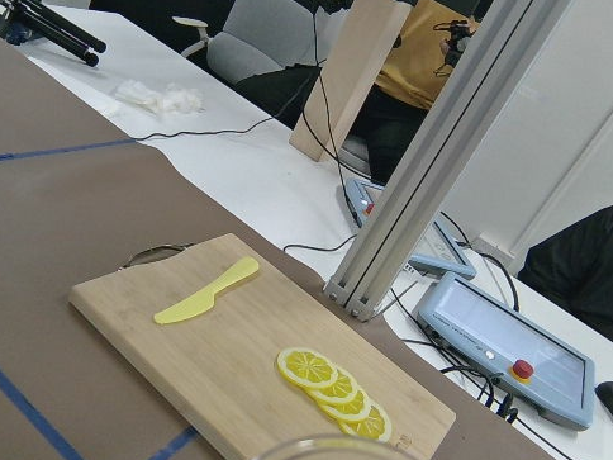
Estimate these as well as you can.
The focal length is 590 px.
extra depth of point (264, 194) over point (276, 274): 448 mm
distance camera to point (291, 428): 497 mm
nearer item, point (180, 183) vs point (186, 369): point (186, 369)
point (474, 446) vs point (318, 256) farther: point (318, 256)
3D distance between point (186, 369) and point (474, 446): 314 mm
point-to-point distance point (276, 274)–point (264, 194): 467 mm
